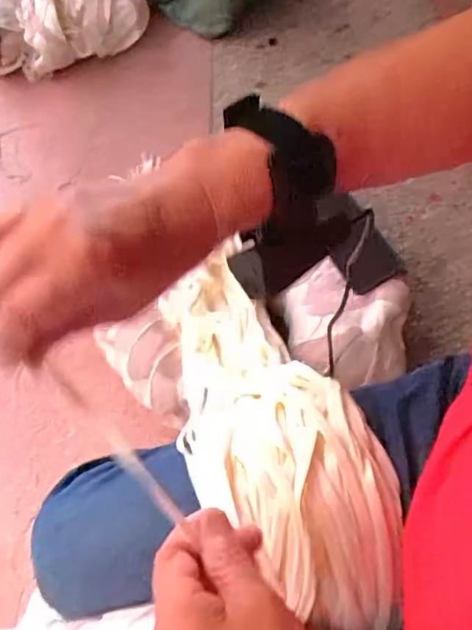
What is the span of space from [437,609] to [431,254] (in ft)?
2.559

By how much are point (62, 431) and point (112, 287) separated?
2.273ft

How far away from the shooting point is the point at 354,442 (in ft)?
1.299

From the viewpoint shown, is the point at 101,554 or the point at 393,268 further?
the point at 393,268

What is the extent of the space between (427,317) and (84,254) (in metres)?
0.822

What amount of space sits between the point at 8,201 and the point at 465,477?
1019 mm

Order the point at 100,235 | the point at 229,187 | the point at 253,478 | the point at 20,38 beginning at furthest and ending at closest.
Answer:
the point at 20,38, the point at 253,478, the point at 229,187, the point at 100,235

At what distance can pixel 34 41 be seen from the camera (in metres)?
1.153

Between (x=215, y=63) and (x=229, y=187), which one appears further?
(x=215, y=63)

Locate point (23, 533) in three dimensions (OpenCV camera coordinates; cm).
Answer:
(-29.7, 30.4, 81.8)

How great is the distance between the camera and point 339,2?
1.432m

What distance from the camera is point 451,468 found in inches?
13.48

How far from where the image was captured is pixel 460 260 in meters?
1.024

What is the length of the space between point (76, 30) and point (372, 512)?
1.171 m

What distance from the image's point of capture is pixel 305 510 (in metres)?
0.377

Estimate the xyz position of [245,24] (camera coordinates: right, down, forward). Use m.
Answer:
(0.024, -0.740, 1.428)

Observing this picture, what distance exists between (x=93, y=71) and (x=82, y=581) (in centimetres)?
115.7

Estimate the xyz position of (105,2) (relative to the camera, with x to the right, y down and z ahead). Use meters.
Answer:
(-0.282, -0.676, 1.197)

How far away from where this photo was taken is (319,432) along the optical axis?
395mm

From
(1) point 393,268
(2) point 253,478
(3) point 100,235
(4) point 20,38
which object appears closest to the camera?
(3) point 100,235

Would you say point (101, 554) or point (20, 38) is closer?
point (101, 554)

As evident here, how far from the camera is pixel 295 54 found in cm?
126.3

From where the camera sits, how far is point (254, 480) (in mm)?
389
